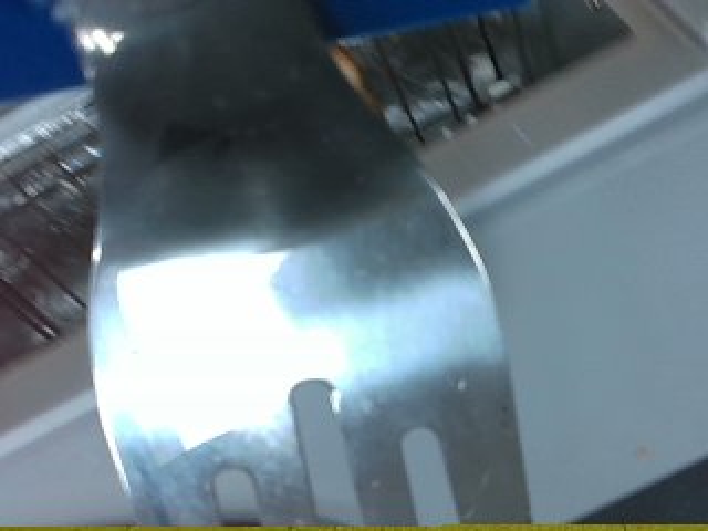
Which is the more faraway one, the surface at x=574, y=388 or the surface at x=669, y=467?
the surface at x=669, y=467

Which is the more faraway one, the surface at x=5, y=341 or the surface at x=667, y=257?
the surface at x=5, y=341

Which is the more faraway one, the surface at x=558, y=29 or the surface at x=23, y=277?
the surface at x=23, y=277

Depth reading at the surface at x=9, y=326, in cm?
approx. 34.6 cm

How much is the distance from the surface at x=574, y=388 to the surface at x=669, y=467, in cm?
approx. 8.6 cm

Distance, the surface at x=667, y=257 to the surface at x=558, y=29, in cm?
approx. 9.5 cm

